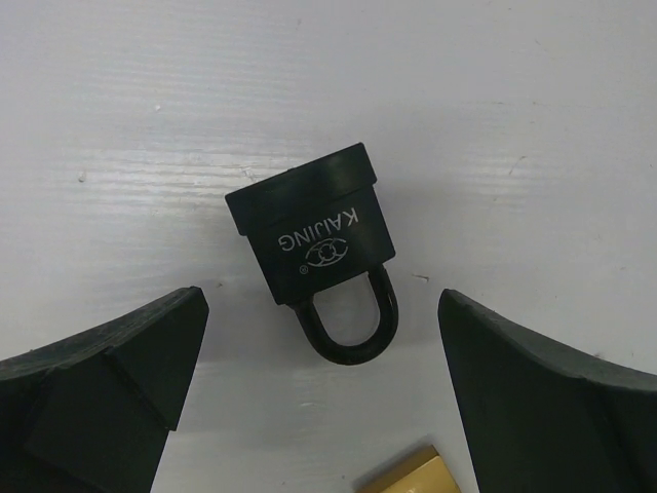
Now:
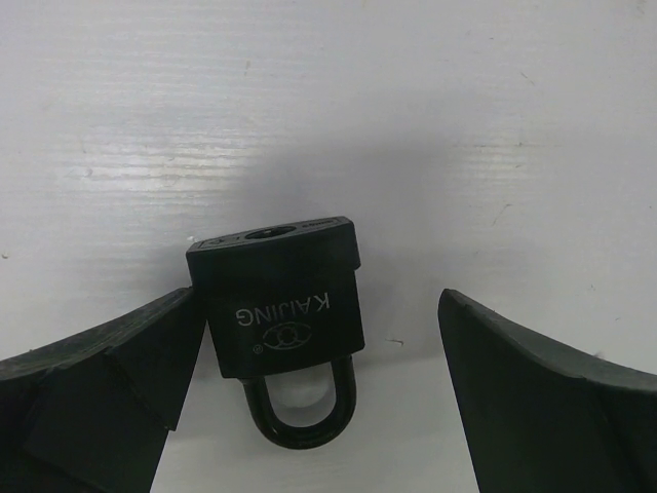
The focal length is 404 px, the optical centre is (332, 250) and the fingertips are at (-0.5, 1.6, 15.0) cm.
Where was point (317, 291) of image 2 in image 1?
[344, 207]
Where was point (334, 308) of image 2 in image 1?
[362, 221]
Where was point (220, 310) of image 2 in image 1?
[263, 241]
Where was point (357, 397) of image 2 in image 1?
[399, 308]
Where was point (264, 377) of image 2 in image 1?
[312, 298]
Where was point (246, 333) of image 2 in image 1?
[291, 257]
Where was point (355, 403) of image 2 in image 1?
[398, 312]
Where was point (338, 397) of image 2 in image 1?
[381, 310]
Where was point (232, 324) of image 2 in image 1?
[277, 251]
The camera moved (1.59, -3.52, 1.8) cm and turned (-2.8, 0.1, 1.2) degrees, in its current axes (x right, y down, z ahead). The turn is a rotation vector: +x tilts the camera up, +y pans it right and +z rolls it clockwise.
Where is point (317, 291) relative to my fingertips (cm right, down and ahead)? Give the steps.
Same point in image 1: (344, 207)
Lens distortion: small
Without the rotation = (344, 207) rotated by (2.8, -0.1, -1.2) degrees = (342, 187)
Shift in y = 187 - 291 = -104 px
Pixels from centre = 187 - 250 = -63 px
Depth = (focal length · move down - pixels from centre · move ahead) / shift = (404 · (-3.52) - (-63) · 1.8) / (-104) = (-1422.08 - (-113.4)) / (-104) = -1308.68 / (-104) = 12.6 cm
Right of the camera = (x - centre x) · depth / focal length = (317 - 332) · 12.6 / 404 = -0.5 cm
Down from the camera = (y - centre y) · depth / focal length = (291 - 250) · 12.6 / 404 = 1.3 cm
Offset = (right, down, depth) - fingertips = (-0.5, 1.3, 12.6) - (-0.5, 1.6, 15.0) = (0.0, -0.3, -2.4) cm
Is that point where the fingertips would close? no
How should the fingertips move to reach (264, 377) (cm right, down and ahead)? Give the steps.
Same point in image 1: (312, 298)
Lens distortion: small
Without the rotation = (312, 298) rotated by (2.8, -0.1, -1.2) degrees = (312, 278)
Shift in y = 278 - 377 = -99 px
Pixels from centre = 278 - 250 = 28 px
Depth = (focal length · move down - pixels from centre · move ahead) / shift = (404 · (-3.52) - 28 · 1.8) / (-99) = (-1422.08 - 50.4) / (-99) = -1472.48 / (-99) = 14.9 cm
Right of the camera = (x - centre x) · depth / focal length = (264 - 332) · 14.9 / 404 = -2.5 cm
Down from the camera = (y - centre y) · depth / focal length = (377 - 250) · 14.9 / 404 = 4.7 cm
Offset = (right, down, depth) - fingertips = (-2.5, 4.7, 14.9) - (-0.5, 1.6, 15.0) = (-2.0, 3.1, -0.1) cm
Is that point where the fingertips would close? maybe
